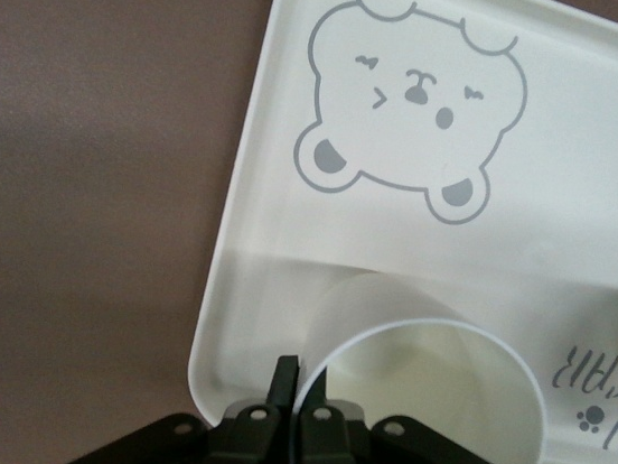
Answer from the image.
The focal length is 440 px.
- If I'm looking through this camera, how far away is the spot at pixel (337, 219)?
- About 7.7 in
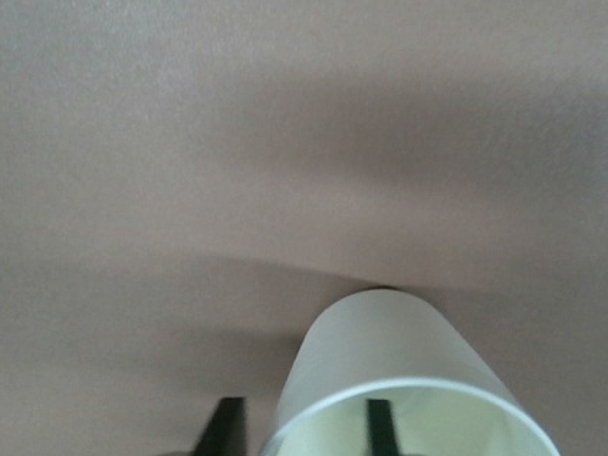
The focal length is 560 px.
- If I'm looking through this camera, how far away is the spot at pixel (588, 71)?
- About 7.0 in
